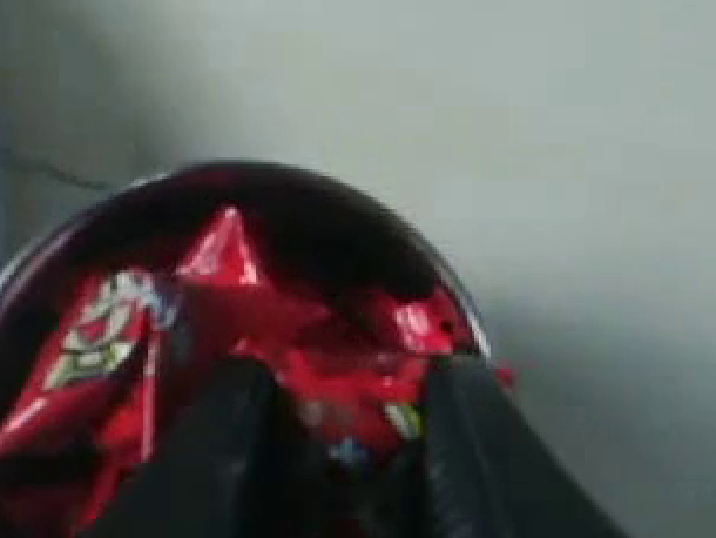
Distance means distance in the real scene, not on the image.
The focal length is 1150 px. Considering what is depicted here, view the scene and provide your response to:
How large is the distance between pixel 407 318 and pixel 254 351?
0.064ft

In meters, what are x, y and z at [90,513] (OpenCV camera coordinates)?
(-0.030, 0.027, 0.133)

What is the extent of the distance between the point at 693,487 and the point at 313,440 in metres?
0.119

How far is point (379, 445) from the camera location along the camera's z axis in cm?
11.3

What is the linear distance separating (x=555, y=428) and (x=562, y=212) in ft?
0.132

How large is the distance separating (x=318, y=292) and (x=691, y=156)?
0.373 feet

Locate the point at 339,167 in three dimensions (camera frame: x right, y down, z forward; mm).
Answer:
(-4, -20, 225)

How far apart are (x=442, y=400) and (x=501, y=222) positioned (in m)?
0.119

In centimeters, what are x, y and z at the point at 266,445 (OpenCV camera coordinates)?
(-0.8, 1.5, 10.2)

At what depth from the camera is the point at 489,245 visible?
0.221m

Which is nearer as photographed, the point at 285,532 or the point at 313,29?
the point at 285,532

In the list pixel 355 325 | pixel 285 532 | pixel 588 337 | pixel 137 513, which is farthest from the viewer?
pixel 588 337

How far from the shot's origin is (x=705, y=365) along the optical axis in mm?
215

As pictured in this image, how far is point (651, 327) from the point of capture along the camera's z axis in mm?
217

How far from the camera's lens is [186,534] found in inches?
3.33

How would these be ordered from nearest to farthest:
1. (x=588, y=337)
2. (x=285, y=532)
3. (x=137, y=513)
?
(x=137, y=513) → (x=285, y=532) → (x=588, y=337)

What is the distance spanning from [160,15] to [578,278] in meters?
0.099

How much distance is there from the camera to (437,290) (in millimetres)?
136

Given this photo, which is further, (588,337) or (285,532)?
(588,337)

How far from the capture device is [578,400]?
0.705 feet

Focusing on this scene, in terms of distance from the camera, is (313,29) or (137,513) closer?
(137,513)

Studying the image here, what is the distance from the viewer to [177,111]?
0.228 meters

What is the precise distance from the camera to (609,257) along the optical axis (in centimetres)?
22.0
